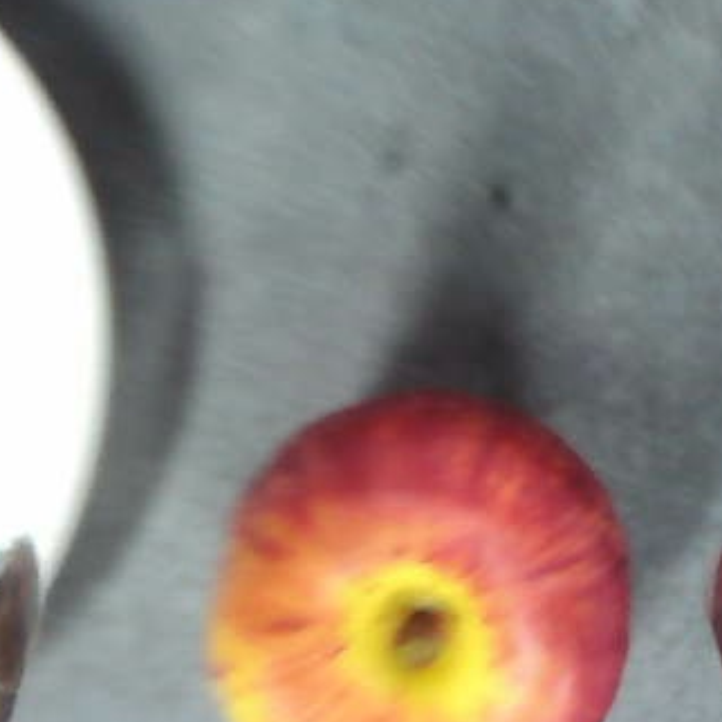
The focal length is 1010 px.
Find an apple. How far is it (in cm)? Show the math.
Pixel: (418, 640)
Edges: (214, 608), (628, 608)
Apparent size = 628 - 214 = 414 px
Physical size: about 6.4 cm
Distance = focal length * physical size / apparent size = 1010 * 6.4 / 414 = 15.6 cm
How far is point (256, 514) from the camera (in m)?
0.159
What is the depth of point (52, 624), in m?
0.223
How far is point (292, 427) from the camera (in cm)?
21.8
